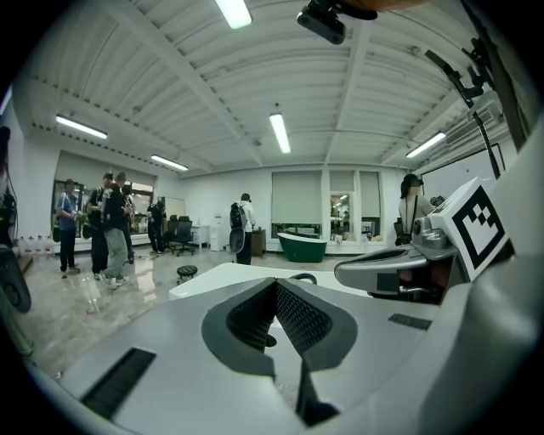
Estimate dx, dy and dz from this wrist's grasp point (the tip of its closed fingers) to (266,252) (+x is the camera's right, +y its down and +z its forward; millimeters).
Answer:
(-228, 1070, 3786)

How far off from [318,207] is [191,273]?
356.8 cm

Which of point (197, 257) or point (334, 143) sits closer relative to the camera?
point (334, 143)

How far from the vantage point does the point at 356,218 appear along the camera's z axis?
3.478 meters

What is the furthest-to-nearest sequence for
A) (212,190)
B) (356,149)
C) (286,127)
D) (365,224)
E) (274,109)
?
(212,190), (365,224), (356,149), (286,127), (274,109)

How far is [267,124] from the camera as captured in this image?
7.395 feet

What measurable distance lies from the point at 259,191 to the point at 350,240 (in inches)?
127.34

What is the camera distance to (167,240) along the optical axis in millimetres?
3298

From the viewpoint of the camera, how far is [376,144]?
2456 mm

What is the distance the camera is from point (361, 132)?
6.322ft

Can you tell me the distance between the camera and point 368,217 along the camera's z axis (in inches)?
136.45

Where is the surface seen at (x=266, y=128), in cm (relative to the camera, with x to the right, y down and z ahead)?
(-14.8, -184.5, 238.7)

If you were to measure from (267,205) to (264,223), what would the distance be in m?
0.599

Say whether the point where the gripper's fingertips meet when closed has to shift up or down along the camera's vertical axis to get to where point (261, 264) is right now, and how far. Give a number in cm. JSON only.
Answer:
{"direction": "down", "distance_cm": 107.8}

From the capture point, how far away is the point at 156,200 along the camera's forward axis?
12.034ft

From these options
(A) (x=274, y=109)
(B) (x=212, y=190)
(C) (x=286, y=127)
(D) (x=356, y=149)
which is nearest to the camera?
(A) (x=274, y=109)

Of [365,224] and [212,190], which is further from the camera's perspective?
[212,190]

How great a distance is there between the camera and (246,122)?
7.148 ft

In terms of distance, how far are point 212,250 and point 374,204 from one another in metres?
5.355

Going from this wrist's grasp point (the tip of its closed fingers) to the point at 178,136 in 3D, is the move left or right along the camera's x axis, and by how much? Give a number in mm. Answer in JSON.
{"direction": "left", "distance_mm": 2200}

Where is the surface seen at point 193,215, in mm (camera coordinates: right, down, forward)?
(-3179, -49, 4629)

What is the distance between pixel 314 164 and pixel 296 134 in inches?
56.34

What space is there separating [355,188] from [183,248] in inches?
216.67

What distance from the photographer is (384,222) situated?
3.202 metres

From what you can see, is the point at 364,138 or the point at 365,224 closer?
the point at 364,138

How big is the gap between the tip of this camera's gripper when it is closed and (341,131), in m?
2.798

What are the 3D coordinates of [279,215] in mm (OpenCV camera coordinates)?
(178, -39, 4027)
